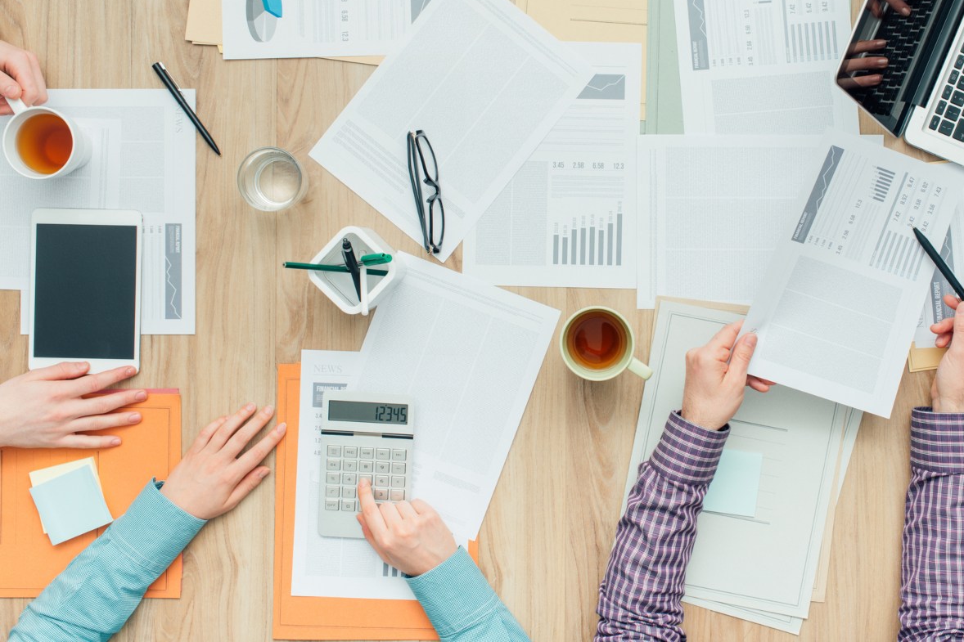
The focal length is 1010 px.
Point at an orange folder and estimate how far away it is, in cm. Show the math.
Pixel: (326, 607)
Edge pixels: (278, 366), (357, 639)
Span in pixels = √((357 - 278)² + (639 - 366)²) = 284 px
True span ≈ 33.4 cm
Distance from the camera = focal length · true span / span in pixels = 1010 · 33.4 / 284 = 118.8 cm
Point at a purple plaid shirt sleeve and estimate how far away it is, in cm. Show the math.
Pixel: (948, 533)
Edge pixels: (948, 414), (950, 639)
Span in pixels = √((950 - 948)² + (639 - 414)²) = 225 px
True span ≈ 25.5 cm
Distance from the camera = focal length · true span / span in pixels = 1010 · 25.5 / 225 = 114.5 cm
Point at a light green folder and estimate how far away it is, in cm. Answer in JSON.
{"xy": [662, 3], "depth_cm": 118.6}
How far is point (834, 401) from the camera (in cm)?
118.2
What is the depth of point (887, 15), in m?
1.099
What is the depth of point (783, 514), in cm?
118.3
